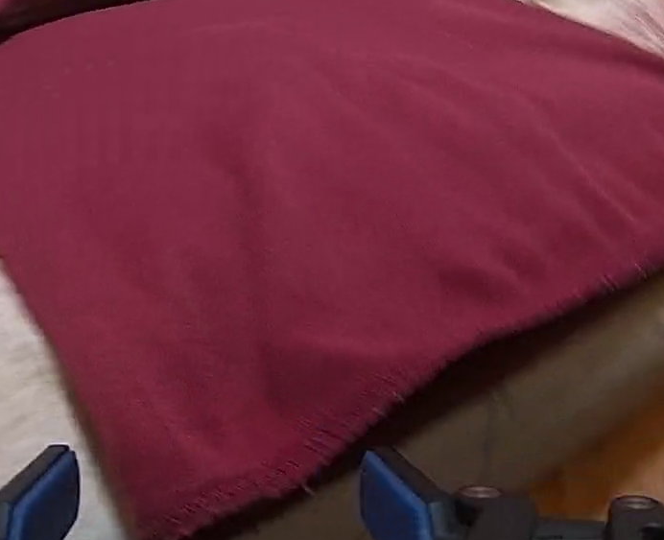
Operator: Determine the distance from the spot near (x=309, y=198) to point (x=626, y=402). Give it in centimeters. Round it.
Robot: Approximately 16 cm.
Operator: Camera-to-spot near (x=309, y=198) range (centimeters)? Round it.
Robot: Approximately 25 cm.
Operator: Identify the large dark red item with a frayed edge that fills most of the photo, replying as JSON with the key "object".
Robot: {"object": "cloth"}
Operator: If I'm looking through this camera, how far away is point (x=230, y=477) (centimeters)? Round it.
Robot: Approximately 18 cm.
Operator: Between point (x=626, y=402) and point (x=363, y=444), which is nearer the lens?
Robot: Point (x=363, y=444).
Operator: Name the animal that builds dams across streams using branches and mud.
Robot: The beaver
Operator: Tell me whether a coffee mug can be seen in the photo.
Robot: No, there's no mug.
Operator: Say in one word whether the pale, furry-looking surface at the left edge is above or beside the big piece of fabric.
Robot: Beside
